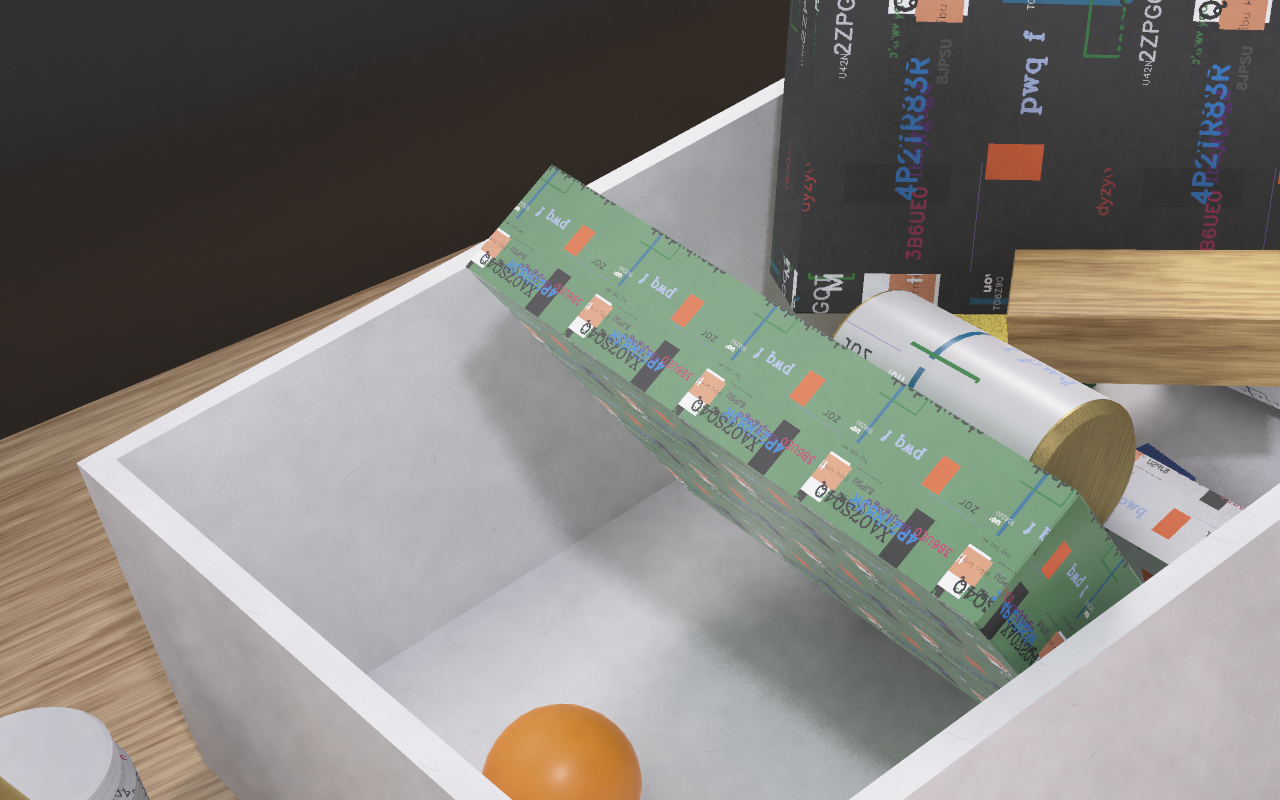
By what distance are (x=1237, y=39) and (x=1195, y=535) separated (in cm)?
24.2

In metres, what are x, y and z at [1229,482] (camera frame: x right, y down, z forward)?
(0.270, 0.038, 1.019)

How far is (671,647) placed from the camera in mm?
1003

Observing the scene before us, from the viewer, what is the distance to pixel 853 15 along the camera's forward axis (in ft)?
3.113

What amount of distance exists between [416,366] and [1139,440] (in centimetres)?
34.6

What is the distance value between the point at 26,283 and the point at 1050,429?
2.134 ft

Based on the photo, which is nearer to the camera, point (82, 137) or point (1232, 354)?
point (1232, 354)

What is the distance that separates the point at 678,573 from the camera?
41.19 inches

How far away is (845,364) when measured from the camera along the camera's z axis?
0.757 m

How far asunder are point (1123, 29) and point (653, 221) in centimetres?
23.0

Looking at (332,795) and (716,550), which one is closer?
(332,795)

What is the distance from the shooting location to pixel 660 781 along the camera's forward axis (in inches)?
36.72

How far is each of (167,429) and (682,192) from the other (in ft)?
0.891

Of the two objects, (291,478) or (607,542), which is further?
(607,542)

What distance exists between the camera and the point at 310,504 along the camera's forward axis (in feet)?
3.209

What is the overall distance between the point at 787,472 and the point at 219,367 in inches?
24.74

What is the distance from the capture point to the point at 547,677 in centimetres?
100.3

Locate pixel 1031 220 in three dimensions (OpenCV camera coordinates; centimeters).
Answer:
(17.5, -8.0, 99.3)

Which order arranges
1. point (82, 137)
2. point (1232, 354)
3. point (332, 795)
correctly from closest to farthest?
point (332, 795), point (1232, 354), point (82, 137)

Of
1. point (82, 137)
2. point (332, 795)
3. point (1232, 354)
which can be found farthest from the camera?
point (82, 137)

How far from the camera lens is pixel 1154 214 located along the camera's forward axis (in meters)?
1.000

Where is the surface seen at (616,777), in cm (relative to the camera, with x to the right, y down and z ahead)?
(-0.9, 14.9, 87.5)

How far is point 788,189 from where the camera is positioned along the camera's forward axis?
3.301ft
